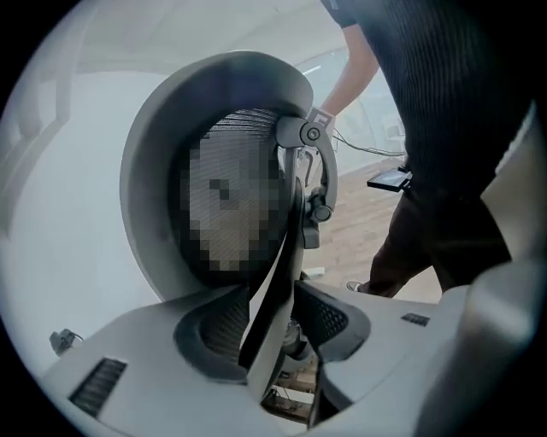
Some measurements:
Q: Given the spot at pixel [360, 313] and the spot at pixel [351, 259], return the one closer to the camera.
A: The spot at pixel [360, 313] is closest.
Q: Which is nearest the camera out of the spot at pixel [363, 265] and the spot at pixel [325, 294]?
A: The spot at pixel [325, 294] is closest.
Q: Looking at this photo, is the spot at pixel [387, 202] or the spot at pixel [247, 193] farther from where the picture was taken?
A: The spot at pixel [387, 202] lies farther out.
